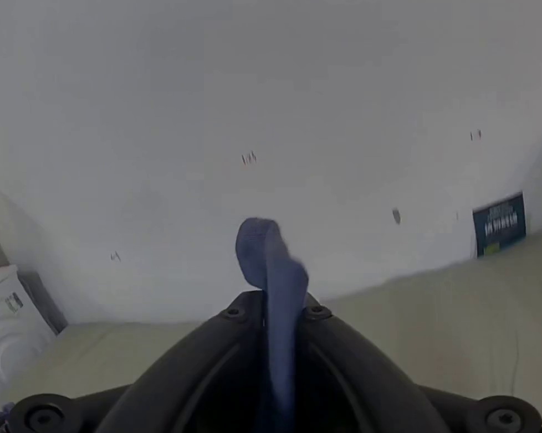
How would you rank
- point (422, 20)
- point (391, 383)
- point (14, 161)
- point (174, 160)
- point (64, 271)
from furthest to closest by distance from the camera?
point (64, 271) → point (14, 161) → point (174, 160) → point (422, 20) → point (391, 383)

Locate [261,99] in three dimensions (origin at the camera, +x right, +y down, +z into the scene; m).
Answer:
(-0.026, -0.300, 0.770)

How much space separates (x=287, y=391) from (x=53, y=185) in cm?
128.9

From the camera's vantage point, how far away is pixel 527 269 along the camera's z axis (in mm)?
630

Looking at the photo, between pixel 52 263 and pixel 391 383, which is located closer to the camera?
pixel 391 383

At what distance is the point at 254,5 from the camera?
673 millimetres

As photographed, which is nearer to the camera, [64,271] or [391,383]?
[391,383]

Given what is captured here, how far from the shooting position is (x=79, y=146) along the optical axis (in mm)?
945

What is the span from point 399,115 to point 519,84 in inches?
14.44

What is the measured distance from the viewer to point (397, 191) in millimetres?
800

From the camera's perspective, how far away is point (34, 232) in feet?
3.877

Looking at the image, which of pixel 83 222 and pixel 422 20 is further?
pixel 83 222

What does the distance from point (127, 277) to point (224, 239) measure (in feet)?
1.538

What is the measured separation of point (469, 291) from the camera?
2.251 feet

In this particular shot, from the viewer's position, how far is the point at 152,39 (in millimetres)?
754

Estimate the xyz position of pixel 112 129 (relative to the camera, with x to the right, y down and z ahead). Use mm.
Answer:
(-505, -259, 892)

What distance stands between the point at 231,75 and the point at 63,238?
976 mm

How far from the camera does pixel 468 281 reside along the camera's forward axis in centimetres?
72.5

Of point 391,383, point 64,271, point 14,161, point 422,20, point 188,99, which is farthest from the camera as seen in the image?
point 64,271

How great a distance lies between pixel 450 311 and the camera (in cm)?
66.0

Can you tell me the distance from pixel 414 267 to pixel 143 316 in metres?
1.016

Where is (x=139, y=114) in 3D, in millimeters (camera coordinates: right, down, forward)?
(-397, -294, 854)

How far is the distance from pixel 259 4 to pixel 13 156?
1195 millimetres
